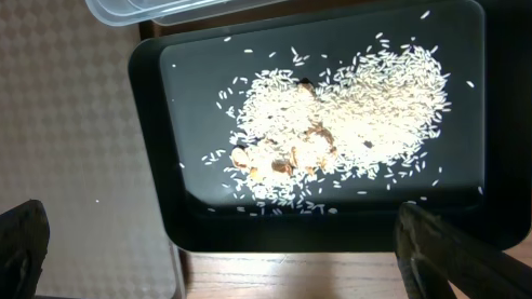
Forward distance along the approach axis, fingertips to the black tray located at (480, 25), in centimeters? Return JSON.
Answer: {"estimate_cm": 17.7}
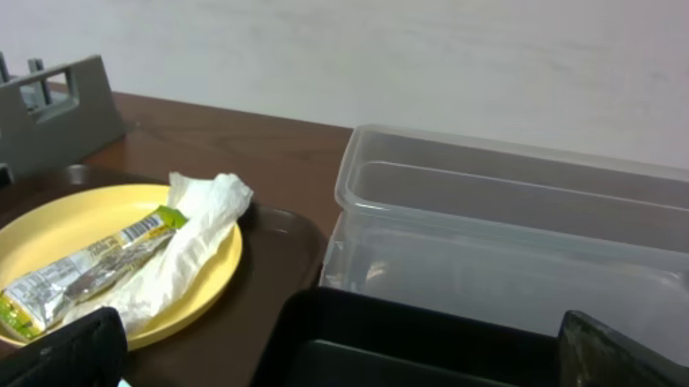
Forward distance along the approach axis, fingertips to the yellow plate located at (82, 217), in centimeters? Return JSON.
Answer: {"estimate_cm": 25.7}
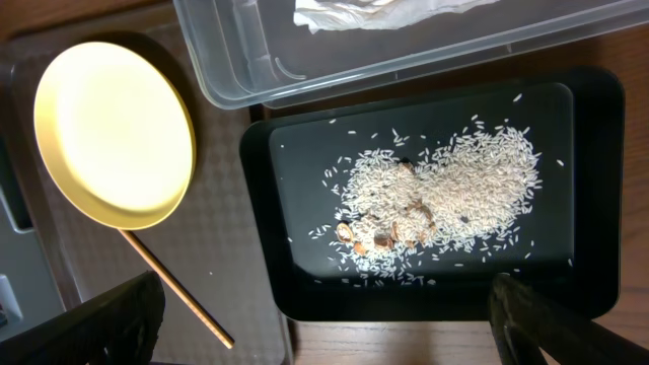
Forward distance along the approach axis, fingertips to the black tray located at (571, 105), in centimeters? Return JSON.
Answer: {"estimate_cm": 17.7}
